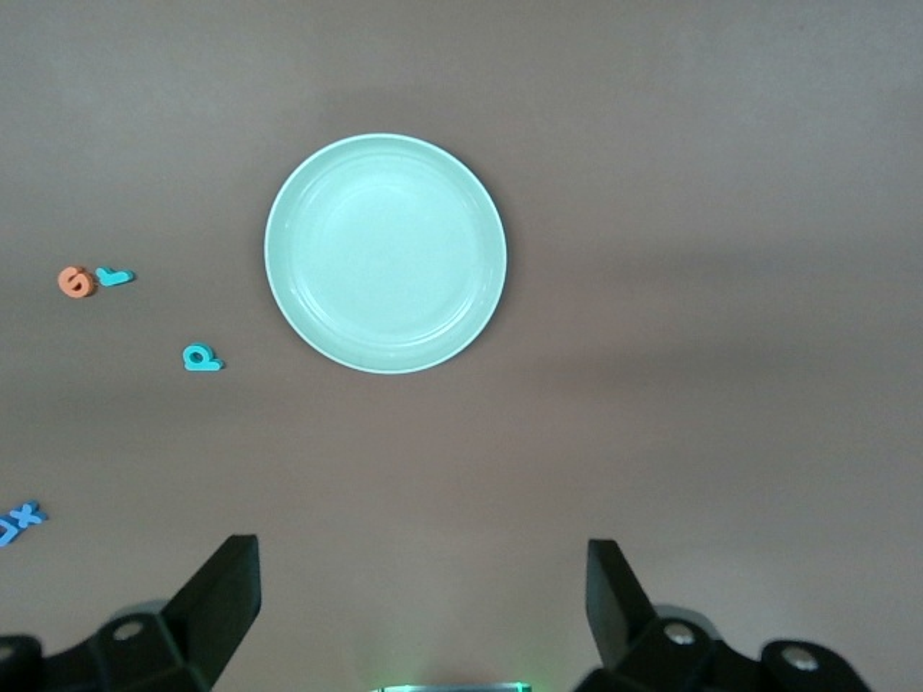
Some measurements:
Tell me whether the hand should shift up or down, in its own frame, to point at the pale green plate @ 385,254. The gripper should go up.
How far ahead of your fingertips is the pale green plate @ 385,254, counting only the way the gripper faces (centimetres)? I'd say 32.8 centimetres.
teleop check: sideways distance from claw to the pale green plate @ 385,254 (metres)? It comes to 0.054 metres left.
